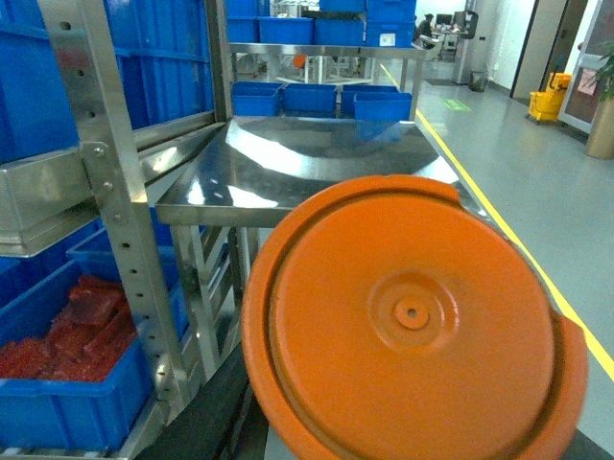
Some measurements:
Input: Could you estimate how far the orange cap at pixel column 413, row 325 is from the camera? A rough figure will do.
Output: The depth is 7 centimetres.
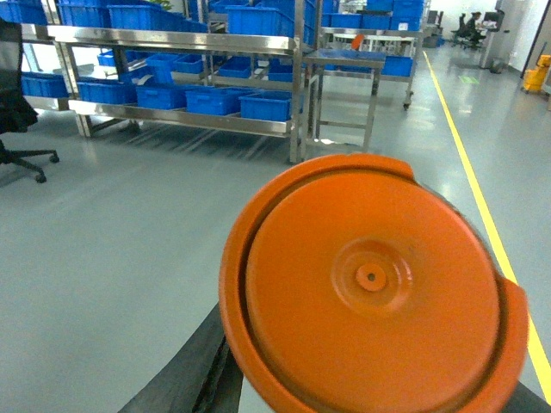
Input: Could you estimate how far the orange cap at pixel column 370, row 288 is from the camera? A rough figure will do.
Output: The depth is 7 centimetres.
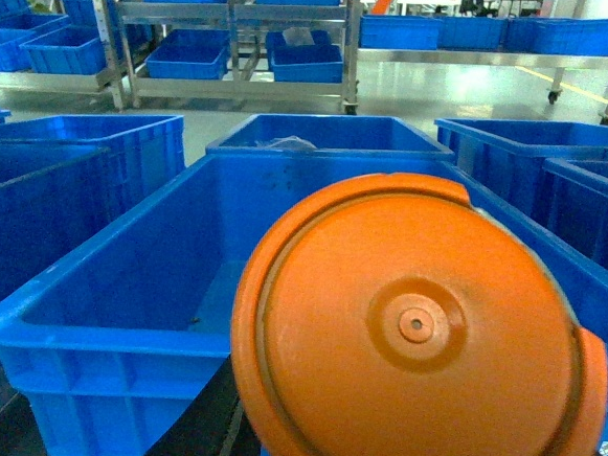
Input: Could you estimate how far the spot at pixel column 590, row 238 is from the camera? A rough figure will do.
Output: The depth is 48 centimetres.
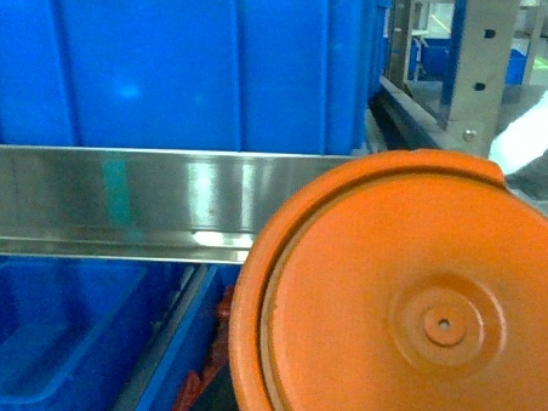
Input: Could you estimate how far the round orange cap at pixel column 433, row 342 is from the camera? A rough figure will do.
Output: The depth is 6 centimetres.
